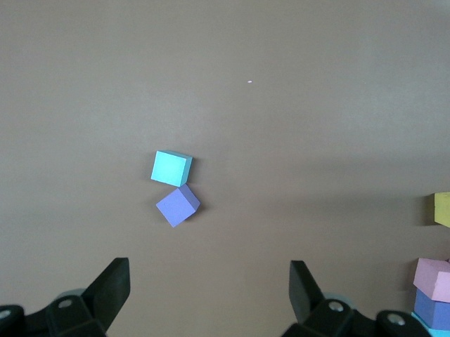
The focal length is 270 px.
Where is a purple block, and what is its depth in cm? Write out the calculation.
Location: (180, 203)
Opposite edges: (164, 216), (193, 194)
Size in pixels = sqrt((193 - 164)^2 + (216 - 194)^2) = 36 px
True size: about 7.4 cm
Depth = focal length * true size / size in pixels = 270 * 7.4 / 36 = 55.5 cm
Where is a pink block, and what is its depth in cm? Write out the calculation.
Location: (432, 279)
Opposite edges: (430, 298), (435, 260)
Size in pixels = sqrt((435 - 430)^2 + (298 - 260)^2) = 38 px
True size: about 7.8 cm
Depth = focal length * true size / size in pixels = 270 * 7.8 / 38 = 55.4 cm
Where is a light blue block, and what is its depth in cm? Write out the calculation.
Location: (172, 165)
Opposite edges: (154, 164), (188, 172)
Size in pixels = sqrt((188 - 154)^2 + (172 - 164)^2) = 35 px
True size: about 7.1 cm
Depth = focal length * true size / size in pixels = 270 * 7.1 / 35 = 54.8 cm
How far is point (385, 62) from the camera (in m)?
0.547
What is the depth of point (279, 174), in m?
0.587
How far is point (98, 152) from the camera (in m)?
0.609
